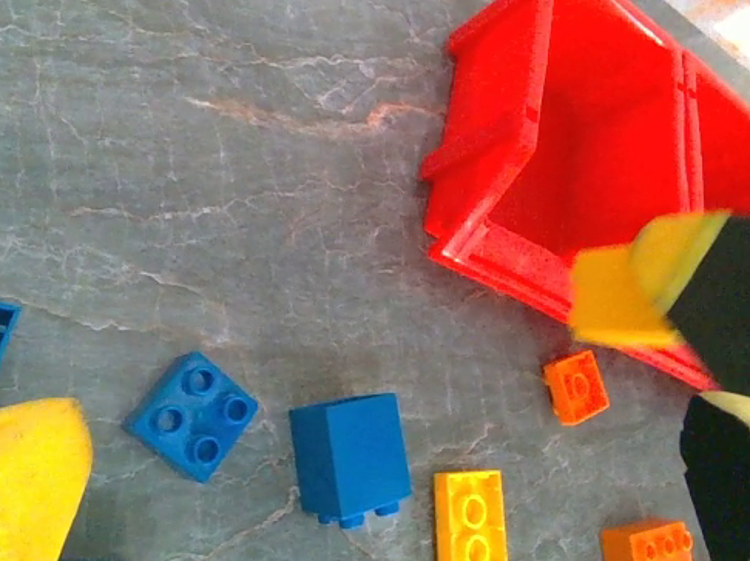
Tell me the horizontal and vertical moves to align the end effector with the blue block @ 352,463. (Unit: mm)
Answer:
10 mm left, 108 mm down
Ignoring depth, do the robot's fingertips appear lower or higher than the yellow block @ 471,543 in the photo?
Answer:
higher
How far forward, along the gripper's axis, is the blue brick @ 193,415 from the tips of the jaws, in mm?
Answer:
roughly 84 mm
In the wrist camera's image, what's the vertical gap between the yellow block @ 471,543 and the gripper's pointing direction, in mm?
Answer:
171 mm down
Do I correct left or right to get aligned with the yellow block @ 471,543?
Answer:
right
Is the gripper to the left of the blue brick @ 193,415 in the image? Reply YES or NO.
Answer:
NO
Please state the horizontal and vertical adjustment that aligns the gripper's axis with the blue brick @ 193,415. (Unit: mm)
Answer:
64 mm left, 83 mm down
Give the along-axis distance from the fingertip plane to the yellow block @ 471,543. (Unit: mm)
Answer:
roughly 99 mm
